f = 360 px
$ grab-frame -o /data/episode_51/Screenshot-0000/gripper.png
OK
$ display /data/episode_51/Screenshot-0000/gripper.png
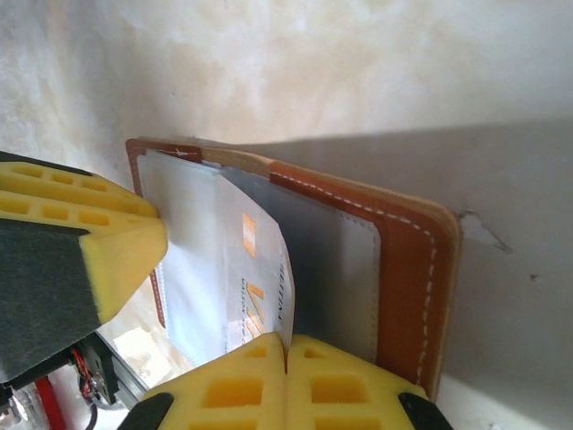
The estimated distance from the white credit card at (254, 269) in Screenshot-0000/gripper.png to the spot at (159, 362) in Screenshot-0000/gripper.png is 17.3 cm.
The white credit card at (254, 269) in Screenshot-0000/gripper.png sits 10.6 cm from the camera.
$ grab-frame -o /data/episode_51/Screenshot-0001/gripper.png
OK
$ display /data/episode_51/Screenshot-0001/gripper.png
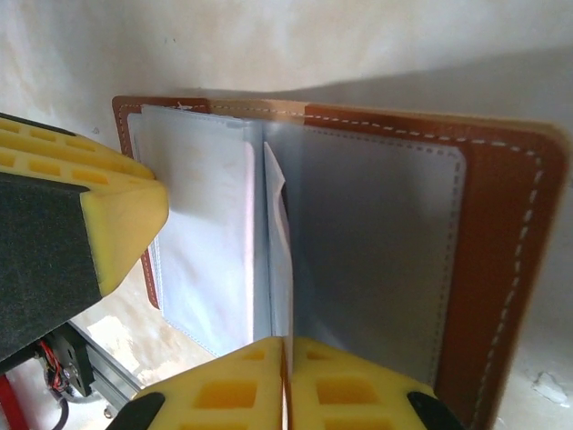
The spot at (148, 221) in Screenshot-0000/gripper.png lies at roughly 13.9 cm from the camera.
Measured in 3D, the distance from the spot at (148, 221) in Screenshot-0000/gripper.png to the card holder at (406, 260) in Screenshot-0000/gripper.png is 10.1 cm.
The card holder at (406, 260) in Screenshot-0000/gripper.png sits 7.7 cm from the camera.
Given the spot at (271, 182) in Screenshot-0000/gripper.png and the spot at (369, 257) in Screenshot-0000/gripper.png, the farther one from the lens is the spot at (271, 182) in Screenshot-0000/gripper.png.
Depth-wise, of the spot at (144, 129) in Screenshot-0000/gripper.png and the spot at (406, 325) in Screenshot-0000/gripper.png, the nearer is the spot at (406, 325) in Screenshot-0000/gripper.png.
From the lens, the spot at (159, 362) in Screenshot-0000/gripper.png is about 23.7 cm away.
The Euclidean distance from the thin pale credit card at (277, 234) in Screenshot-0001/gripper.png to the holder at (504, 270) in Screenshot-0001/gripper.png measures 5.8 cm.
